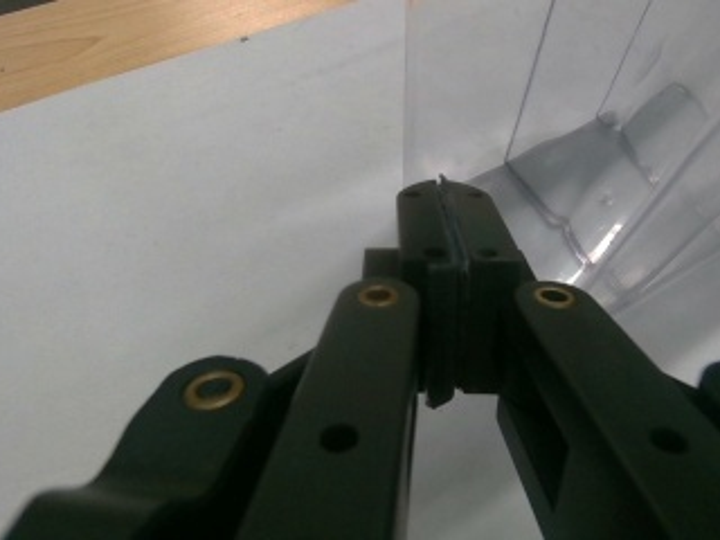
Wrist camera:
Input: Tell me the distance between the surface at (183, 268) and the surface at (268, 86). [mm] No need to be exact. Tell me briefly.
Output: approx 80 mm
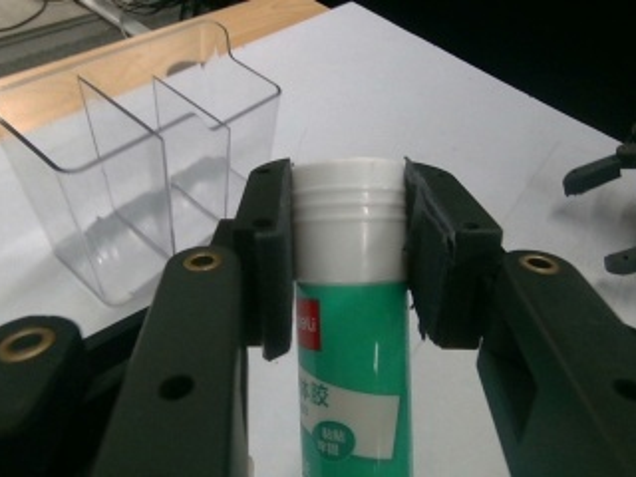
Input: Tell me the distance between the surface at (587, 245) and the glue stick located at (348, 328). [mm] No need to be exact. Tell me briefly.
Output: approx 317 mm
